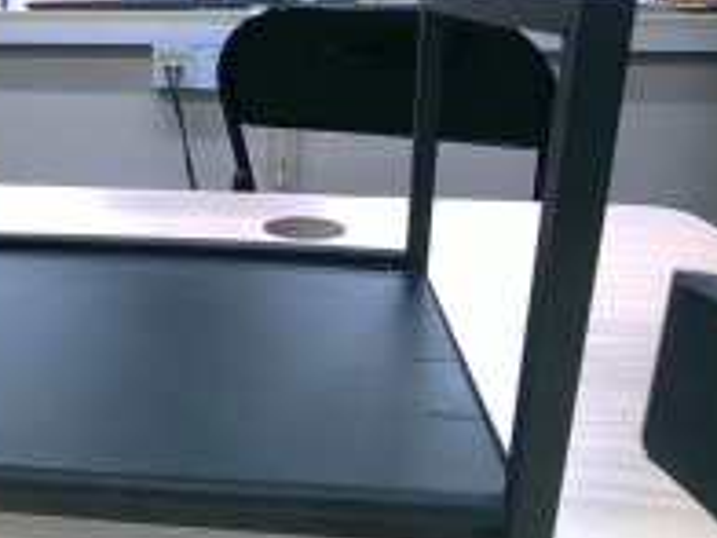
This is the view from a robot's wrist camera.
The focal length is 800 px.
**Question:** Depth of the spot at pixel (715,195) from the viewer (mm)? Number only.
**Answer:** 1695

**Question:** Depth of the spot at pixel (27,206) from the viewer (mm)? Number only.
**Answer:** 498

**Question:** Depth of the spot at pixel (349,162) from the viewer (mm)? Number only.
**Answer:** 1630

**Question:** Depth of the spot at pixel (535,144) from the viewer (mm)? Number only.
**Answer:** 1087

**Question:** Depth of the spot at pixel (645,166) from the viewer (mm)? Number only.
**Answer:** 1668

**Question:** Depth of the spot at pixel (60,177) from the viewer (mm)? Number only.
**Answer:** 1581

